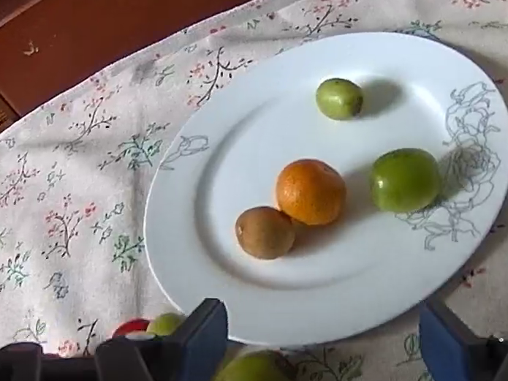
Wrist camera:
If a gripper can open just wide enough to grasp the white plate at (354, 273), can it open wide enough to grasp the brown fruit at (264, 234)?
Yes
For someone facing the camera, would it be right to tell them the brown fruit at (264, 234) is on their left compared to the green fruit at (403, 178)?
No
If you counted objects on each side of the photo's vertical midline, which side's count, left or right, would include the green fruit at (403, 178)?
Right
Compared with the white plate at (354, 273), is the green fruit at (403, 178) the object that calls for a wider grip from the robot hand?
No
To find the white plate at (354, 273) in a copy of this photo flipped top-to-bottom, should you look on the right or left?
Right
